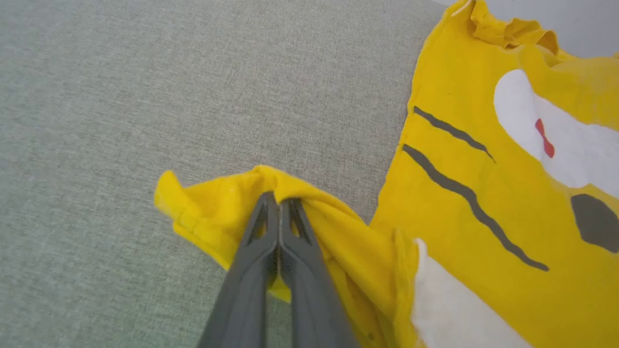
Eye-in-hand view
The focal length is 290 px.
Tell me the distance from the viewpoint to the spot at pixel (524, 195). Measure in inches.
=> Looks like 6.0 in.
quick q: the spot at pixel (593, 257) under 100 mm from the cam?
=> no
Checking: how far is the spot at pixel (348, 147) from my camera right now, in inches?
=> It's 6.0 in away.
